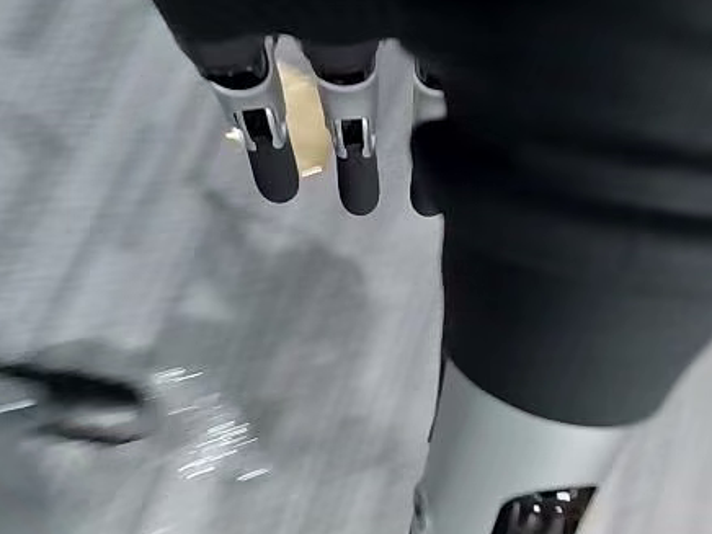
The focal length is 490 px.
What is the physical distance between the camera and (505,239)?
0.069m

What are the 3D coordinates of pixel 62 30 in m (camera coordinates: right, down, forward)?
(-0.321, -0.258, 0.626)

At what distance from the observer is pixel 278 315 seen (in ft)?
1.964

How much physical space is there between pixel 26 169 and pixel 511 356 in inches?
25.40

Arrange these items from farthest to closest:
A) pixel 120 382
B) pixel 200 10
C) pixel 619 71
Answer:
pixel 120 382 → pixel 200 10 → pixel 619 71

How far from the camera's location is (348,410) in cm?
59.7

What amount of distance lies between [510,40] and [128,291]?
0.580 m

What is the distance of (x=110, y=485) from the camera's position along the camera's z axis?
0.533 m

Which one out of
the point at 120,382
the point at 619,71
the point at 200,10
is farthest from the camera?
the point at 120,382

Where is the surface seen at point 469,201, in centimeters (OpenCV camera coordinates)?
(1.6, -0.9, 7.0)

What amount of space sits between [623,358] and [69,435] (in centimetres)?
60.3

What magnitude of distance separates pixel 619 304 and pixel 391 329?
56.9 cm

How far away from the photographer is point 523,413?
77 millimetres

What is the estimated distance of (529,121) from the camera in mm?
63

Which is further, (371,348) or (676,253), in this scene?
(371,348)

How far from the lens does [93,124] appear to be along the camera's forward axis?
60.7cm

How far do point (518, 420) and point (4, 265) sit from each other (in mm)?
625

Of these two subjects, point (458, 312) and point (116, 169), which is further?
point (116, 169)

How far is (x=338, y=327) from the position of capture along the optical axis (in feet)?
2.010

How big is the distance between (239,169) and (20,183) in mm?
223

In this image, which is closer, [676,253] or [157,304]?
[676,253]

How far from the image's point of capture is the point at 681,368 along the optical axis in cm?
7.7

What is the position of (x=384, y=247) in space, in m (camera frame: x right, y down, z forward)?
(0.038, -0.025, 0.645)
